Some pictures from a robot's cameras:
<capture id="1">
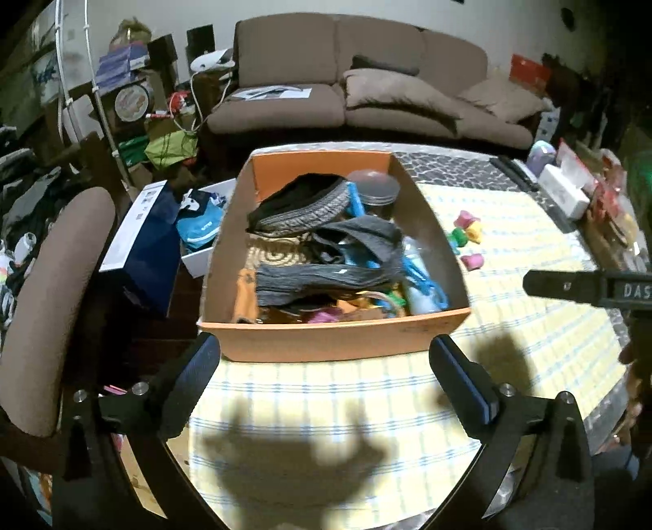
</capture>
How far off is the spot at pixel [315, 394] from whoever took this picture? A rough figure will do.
0.23 m

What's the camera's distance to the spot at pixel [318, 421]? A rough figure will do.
0.21 m

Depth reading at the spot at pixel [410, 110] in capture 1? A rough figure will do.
0.91 m

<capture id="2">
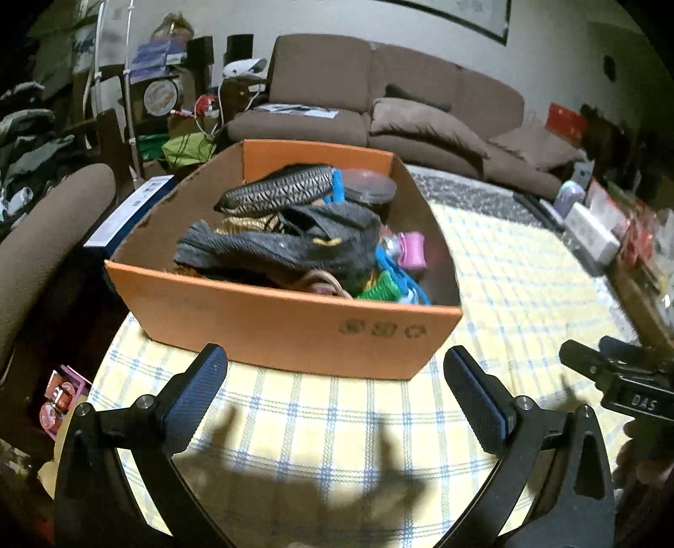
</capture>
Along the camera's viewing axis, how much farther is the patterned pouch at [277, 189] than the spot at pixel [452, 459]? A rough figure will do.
0.10 m

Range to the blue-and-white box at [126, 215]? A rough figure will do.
0.54 m

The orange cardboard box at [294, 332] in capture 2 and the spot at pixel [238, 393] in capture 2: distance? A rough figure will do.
0.08 m

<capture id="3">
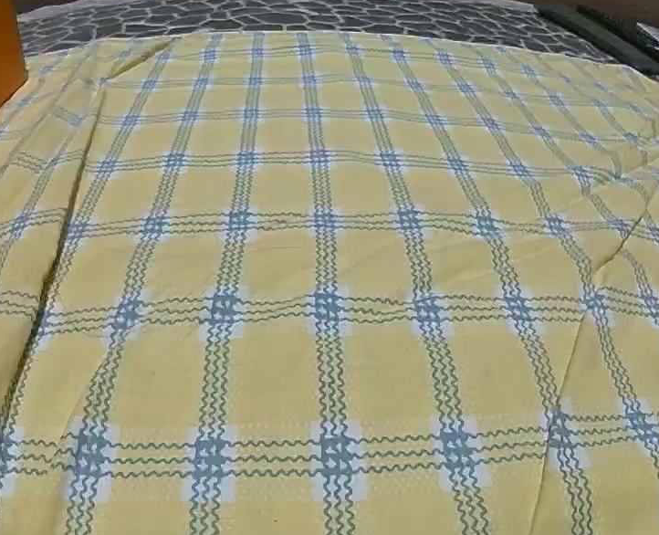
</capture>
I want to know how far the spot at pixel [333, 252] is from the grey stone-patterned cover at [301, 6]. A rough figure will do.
0.35 m

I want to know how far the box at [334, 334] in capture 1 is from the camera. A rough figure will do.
0.20 m

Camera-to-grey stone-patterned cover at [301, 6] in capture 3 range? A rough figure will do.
0.45 m

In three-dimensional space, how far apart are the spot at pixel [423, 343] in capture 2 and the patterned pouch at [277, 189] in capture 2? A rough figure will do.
0.19 m

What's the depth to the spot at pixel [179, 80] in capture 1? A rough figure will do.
1.15 m

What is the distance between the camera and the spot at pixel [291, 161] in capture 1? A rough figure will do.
0.38 m

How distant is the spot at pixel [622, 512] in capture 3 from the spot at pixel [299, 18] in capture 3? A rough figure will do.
0.41 m

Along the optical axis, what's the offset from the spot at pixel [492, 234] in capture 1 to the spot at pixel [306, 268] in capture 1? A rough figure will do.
-0.18 m

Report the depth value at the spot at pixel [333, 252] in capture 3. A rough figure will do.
0.18 m

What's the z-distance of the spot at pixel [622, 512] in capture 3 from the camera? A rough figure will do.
0.11 m

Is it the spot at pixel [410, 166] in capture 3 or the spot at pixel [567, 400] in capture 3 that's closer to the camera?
the spot at pixel [567, 400] in capture 3

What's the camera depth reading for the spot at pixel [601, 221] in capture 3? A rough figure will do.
0.21 m

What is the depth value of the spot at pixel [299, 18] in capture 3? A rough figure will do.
0.42 m

